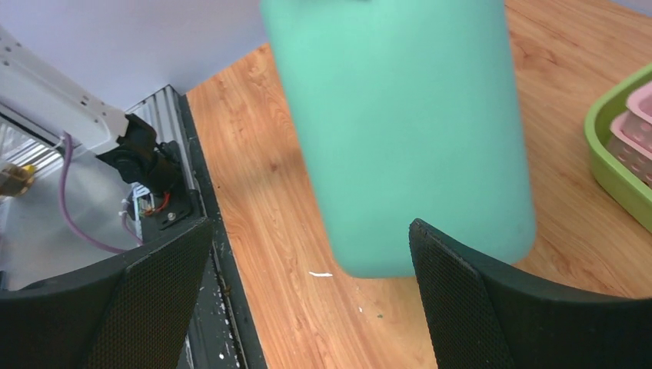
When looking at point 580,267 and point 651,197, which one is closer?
point 651,197

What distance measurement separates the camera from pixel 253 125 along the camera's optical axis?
25.09 inches

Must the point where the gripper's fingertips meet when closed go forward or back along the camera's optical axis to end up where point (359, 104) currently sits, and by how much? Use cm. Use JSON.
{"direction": "forward", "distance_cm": 9.6}

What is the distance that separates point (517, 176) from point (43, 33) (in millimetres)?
846

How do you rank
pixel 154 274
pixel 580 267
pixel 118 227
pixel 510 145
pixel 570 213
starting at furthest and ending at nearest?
pixel 118 227 → pixel 570 213 → pixel 580 267 → pixel 510 145 → pixel 154 274

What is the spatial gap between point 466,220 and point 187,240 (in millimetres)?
201

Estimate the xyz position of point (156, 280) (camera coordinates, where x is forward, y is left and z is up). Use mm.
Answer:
(100, 51, -30)

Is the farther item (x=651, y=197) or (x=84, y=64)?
(x=84, y=64)

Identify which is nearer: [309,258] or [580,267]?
[580,267]

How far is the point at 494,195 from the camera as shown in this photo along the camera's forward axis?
241 millimetres

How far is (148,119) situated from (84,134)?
314 mm

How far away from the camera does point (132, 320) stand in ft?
0.289

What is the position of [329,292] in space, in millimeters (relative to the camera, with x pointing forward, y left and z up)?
(431, -9, -143)

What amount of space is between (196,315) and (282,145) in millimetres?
302

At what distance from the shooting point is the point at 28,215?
734 mm

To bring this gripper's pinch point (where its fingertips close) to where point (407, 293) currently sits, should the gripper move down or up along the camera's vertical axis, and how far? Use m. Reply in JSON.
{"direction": "down", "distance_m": 0.114}

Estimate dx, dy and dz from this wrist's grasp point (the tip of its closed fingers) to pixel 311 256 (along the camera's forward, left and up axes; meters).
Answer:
(0.315, 0.011, -0.084)

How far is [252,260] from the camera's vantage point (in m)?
0.491

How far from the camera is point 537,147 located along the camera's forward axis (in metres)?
0.434

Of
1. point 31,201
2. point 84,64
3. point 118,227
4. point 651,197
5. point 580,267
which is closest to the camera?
point 651,197

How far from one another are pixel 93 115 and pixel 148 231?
219mm

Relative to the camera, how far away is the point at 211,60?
0.809m

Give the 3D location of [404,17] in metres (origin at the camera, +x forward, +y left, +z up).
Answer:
(0.221, -0.055, 0.111)

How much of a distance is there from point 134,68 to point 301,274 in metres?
0.636

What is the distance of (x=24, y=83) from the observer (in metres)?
0.393

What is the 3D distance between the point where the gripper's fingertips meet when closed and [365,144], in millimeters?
121

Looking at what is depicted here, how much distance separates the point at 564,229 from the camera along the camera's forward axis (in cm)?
37.6
